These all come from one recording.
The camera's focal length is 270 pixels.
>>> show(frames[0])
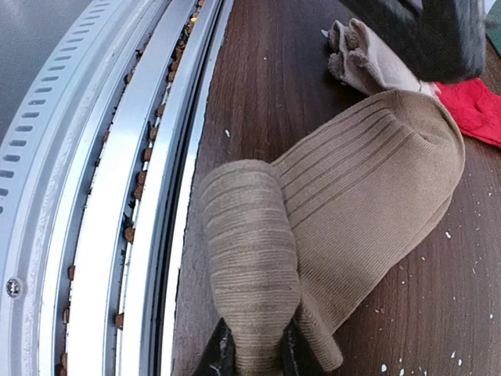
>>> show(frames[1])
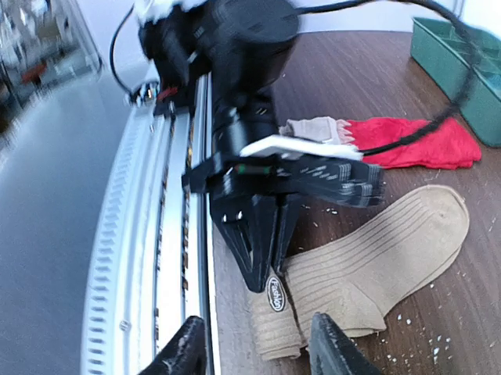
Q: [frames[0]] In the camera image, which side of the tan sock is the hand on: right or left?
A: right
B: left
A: B
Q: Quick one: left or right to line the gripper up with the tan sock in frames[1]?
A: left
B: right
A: B
